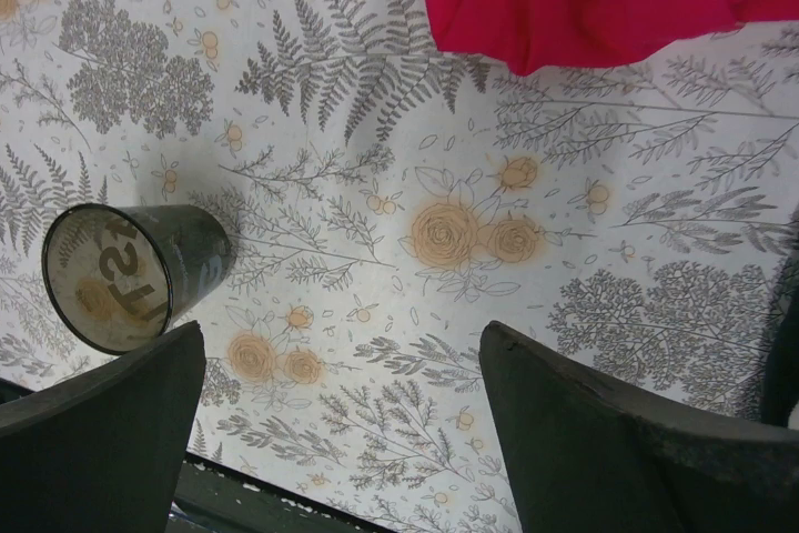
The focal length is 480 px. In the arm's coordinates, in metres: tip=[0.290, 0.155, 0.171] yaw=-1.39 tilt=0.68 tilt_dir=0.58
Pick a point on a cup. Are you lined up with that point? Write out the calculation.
Cup: pixel (134, 260)
Going straight down, the gripper lands at: (423, 237)
Gap right in the picture ~ -0.195 m
Gap up in the picture ~ -0.020 m
Picture right, in the arm's axes = (cos(yaw), sin(yaw)) = (cos(-1.39), sin(-1.39)) = (0.180, -0.984)
Picture up, in the arm's axes = (-sin(yaw), cos(yaw)) = (0.984, 0.180)
Move = gap right * picture right + gap up * picture up = -0.195 * (0.180, -0.984) + (-0.020) * (0.984, 0.180) = (-0.055, 0.188) m
Target = tip + move = (0.290, 0.155) + (-0.055, 0.188) = (0.235, 0.343) m
Distance to move = sqrt((-0.055)**2 + 0.188**2) = 0.196 m
Lined up (within 0.02 m)? 0.196 >= 0.02, so no
